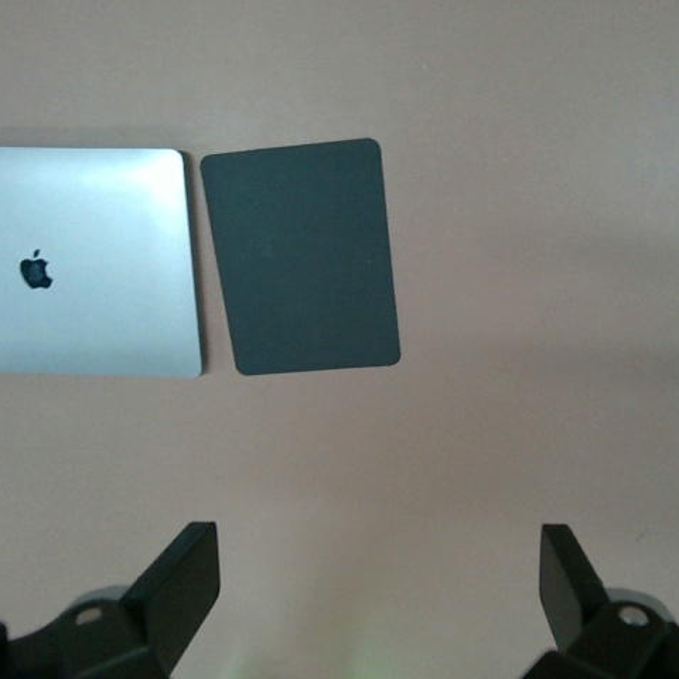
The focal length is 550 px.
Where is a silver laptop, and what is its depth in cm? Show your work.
Pixel: (74, 239)
Opposite edges: (79, 149), (79, 372)
Size in the image = 372 - 149 = 223 px
Physical size: about 21.3 cm
Depth = focal length * physical size / size in the image = 550 * 21.3 / 223 = 52.5 cm
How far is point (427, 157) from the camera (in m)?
0.482
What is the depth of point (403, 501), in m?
0.574
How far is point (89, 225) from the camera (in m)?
0.501
